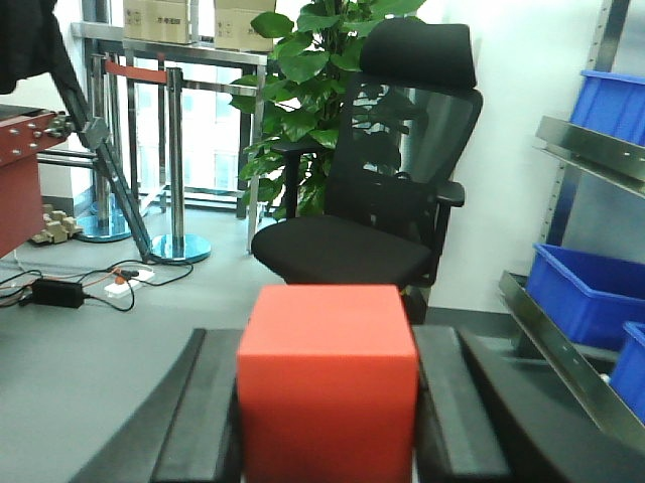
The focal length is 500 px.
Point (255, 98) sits 2.31m from the camera.
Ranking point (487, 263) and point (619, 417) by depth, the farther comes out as point (487, 263).
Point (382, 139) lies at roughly 1.79m from the camera.
